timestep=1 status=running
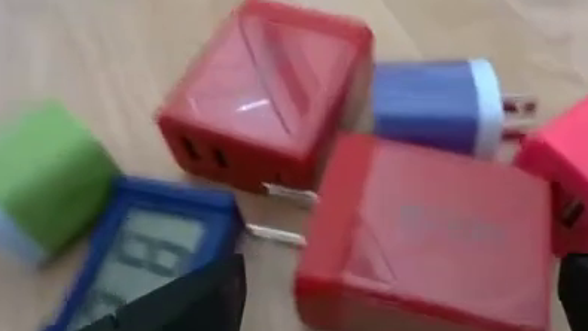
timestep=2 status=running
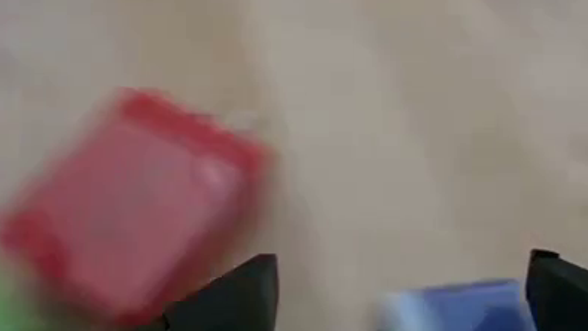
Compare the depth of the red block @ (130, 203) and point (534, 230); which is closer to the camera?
The red block @ (130, 203)

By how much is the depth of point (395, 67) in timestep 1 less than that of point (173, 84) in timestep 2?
0.042 m

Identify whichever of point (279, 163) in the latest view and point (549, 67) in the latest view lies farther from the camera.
Point (549, 67) in the latest view

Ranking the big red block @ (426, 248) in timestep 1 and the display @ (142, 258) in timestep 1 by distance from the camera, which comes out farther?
The display

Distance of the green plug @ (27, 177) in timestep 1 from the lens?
Around 0.127 m

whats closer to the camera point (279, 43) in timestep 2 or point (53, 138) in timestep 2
Point (53, 138) in timestep 2

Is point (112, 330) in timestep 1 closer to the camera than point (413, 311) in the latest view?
Yes

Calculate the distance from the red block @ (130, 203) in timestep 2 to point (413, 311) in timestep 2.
Around 0.073 m

